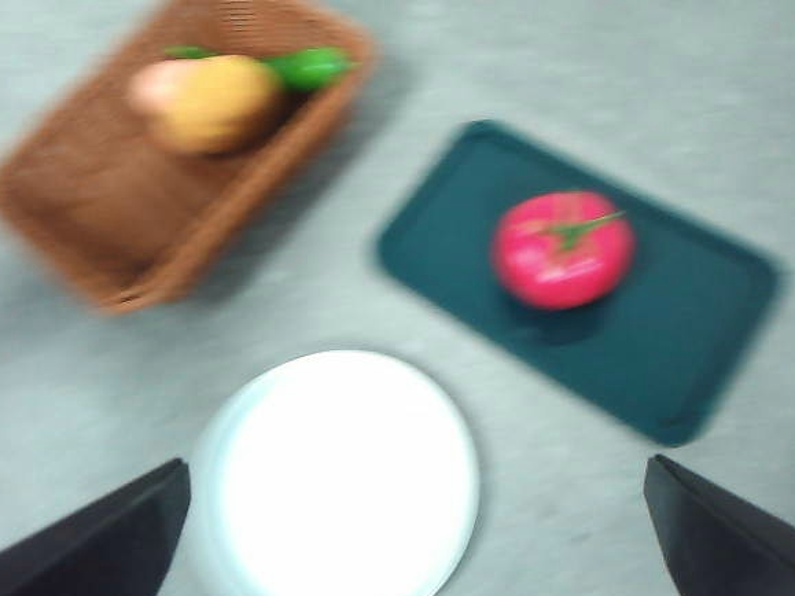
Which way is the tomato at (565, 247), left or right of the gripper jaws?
right

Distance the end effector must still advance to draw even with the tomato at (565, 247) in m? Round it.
0.28m

